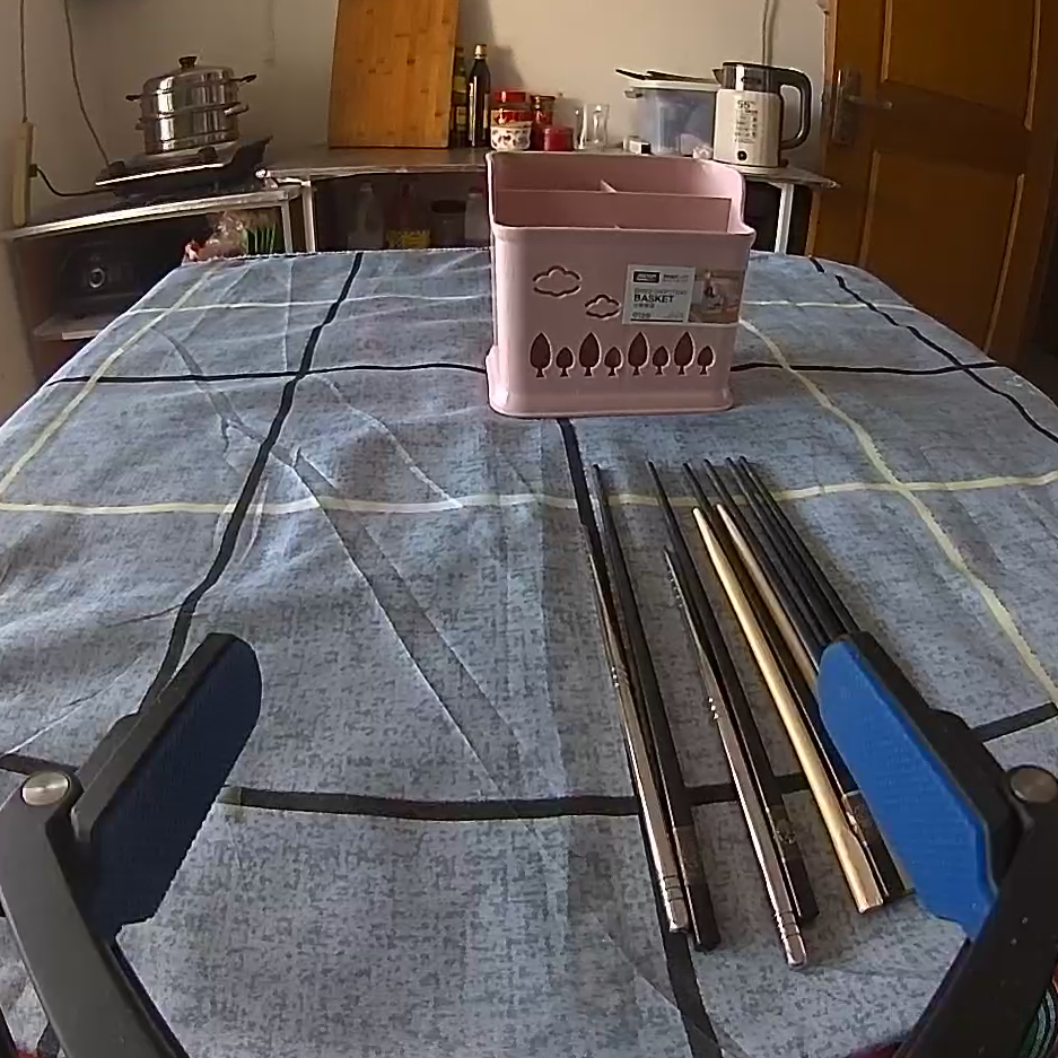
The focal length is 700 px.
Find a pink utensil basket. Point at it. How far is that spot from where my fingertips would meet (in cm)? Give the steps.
Where the fingertips would meet: at (540, 621), depth ≈ 13.1 cm
Pink utensil basket: at (619, 300), depth ≈ 37.6 cm
Ahead = object depth - fingertip depth = 37.6 - 13.1 = 24.5 cm
Right of the fingertips ≈ 4.3 cm
Down from the fingertips ≈ -11.2 cm
Distance = √(ahead² + right² + down²) = √(24.5² + 4.3² + (-11.2)²) = 27.3 cm
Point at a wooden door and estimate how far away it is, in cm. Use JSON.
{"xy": [935, 46], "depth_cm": 127.7}
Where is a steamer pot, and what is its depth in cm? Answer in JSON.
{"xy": [190, 114], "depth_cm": 126.2}
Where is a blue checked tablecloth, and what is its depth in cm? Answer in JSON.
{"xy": [348, 554], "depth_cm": 28.0}
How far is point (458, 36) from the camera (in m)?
1.54
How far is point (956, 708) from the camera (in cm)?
20.7
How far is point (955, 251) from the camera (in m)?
1.55
